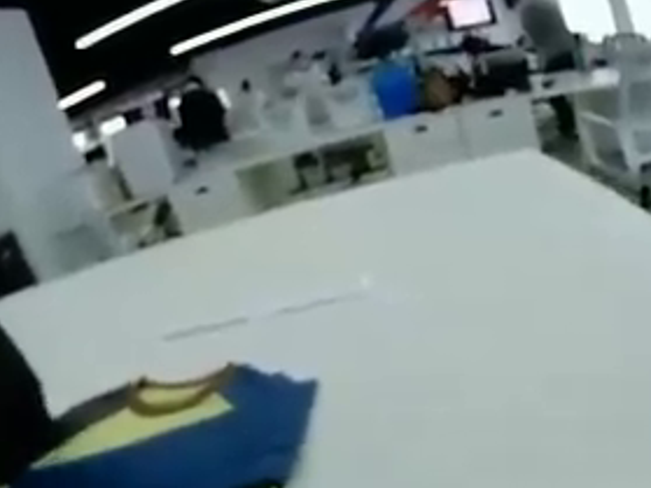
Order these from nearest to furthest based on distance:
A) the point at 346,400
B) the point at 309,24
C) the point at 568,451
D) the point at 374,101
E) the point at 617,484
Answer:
the point at 617,484
the point at 568,451
the point at 346,400
the point at 374,101
the point at 309,24

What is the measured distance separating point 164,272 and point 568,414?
87.3cm

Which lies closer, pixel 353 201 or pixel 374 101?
pixel 353 201

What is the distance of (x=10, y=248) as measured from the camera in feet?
8.479

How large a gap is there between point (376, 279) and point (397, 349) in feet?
0.612

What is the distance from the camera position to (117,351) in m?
0.677

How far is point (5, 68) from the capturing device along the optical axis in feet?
9.326

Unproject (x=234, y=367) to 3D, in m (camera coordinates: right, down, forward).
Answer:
(-0.097, 0.133, 0.515)

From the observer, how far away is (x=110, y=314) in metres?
0.859

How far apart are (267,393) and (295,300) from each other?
0.716ft

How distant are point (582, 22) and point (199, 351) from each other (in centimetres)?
818.7

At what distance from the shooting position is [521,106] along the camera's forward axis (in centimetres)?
231.5

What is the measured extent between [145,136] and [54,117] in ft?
4.279

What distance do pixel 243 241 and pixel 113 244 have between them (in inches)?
108.11

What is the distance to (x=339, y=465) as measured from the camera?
0.345 m

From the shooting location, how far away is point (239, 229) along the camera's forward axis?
1159 millimetres

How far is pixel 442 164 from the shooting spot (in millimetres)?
2428

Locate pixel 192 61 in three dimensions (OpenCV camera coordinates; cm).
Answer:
(-215.2, -323.0, 800.6)

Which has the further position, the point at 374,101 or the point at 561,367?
the point at 374,101

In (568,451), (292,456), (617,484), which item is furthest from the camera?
(292,456)

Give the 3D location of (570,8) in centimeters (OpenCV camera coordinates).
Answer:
(403.0, -387.5, 661.6)

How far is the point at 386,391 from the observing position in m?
0.422

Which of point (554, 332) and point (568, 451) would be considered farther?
point (554, 332)
